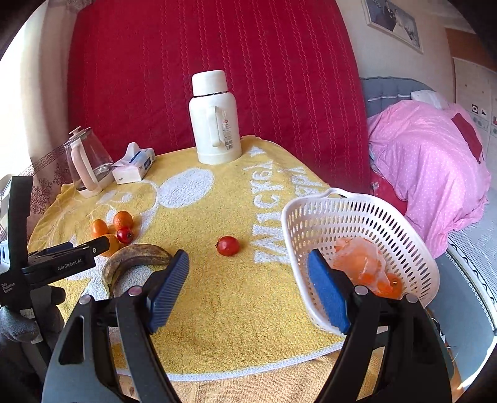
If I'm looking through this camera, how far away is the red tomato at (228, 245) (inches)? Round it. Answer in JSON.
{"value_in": 9}

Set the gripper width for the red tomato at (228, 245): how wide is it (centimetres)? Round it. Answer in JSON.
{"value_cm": 3}

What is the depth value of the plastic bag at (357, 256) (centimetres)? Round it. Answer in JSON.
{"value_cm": 17}

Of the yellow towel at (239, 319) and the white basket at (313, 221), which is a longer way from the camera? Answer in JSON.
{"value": "white basket"}

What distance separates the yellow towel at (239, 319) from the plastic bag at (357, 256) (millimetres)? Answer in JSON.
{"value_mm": 141}

